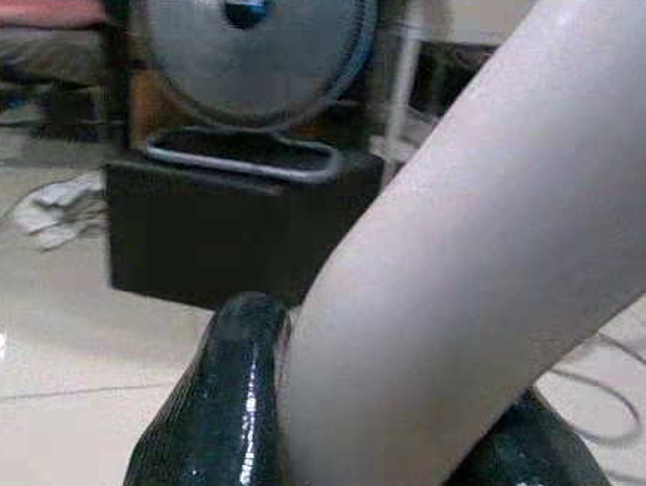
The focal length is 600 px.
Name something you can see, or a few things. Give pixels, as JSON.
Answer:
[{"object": "pale dustpan handle", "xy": [514, 193]}]

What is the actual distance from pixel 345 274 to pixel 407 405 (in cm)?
1.4

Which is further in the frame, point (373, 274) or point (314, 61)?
point (314, 61)

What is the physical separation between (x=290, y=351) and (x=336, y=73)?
100.3 centimetres

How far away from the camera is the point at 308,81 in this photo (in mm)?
1031

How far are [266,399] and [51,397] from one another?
972 millimetres

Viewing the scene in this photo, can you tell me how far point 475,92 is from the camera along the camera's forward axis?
2.45 inches

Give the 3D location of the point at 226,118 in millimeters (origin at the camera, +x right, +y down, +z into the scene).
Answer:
(-169, -217, 1048)

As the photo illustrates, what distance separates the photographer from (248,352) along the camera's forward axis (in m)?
0.067

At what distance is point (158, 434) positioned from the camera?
0.194 ft

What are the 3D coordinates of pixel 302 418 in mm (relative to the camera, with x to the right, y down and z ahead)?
(-2, 18, 62)

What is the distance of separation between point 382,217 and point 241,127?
1028mm

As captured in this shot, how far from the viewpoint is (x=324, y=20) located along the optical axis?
1.008 metres

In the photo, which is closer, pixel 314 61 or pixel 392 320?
pixel 392 320

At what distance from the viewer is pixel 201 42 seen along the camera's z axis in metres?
1.015

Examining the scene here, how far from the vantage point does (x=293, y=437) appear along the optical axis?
0.207ft

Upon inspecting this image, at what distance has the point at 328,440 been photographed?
6.1 cm
